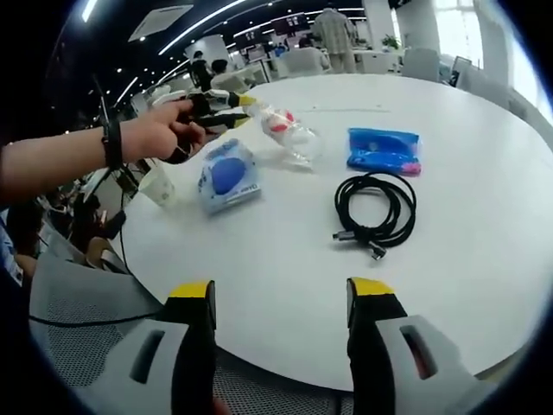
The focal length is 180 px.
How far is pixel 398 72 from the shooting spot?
174.9cm

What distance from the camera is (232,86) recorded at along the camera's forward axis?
7.407 ft

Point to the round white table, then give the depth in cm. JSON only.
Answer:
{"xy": [285, 251], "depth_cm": 21.9}

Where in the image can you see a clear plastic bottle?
[289,134]

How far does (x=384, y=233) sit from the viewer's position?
0.185 meters

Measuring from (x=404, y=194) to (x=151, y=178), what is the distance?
1.511 feet

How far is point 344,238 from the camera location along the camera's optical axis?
193 mm

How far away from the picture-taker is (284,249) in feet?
0.725

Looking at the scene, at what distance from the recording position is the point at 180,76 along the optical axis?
13.029 ft

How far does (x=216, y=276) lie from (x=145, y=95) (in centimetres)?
673.7

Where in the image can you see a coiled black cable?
(378,207)

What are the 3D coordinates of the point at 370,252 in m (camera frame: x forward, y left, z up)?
(0.185, -0.103, -0.055)

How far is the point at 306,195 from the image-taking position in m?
0.270

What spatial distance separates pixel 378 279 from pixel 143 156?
301 millimetres

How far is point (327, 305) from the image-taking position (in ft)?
0.530

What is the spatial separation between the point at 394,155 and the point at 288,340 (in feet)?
1.002

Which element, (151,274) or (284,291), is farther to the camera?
(151,274)

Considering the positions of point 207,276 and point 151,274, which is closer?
point 207,276

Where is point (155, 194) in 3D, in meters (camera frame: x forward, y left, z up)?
(0.320, 0.262, 0.020)

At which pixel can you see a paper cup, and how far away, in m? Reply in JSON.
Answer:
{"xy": [157, 184], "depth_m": 0.313}

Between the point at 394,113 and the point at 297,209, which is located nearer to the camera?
the point at 297,209
